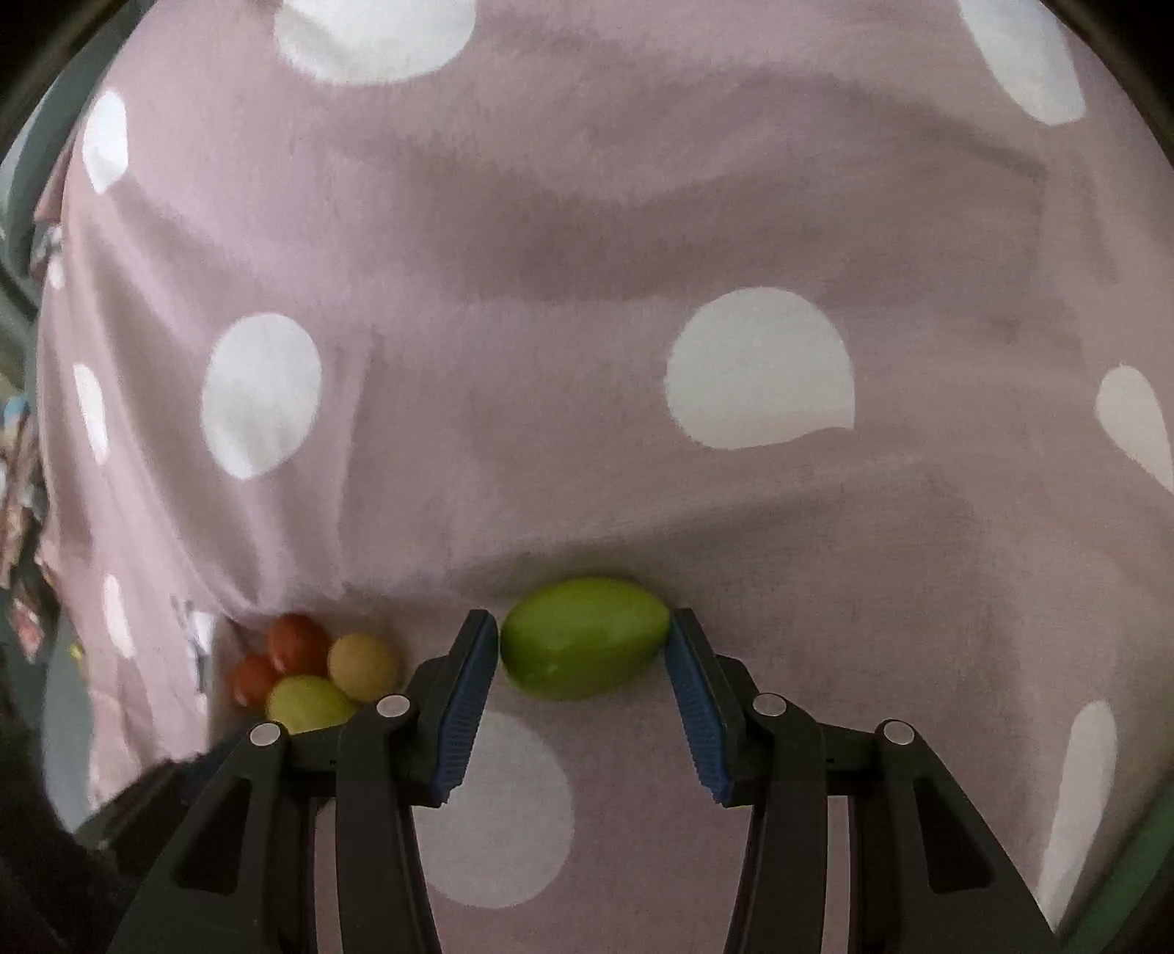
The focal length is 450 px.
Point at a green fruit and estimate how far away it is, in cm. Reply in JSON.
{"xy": [577, 637], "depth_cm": 10.3}
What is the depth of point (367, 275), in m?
0.14
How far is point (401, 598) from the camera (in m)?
0.14
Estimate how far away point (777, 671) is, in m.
0.10
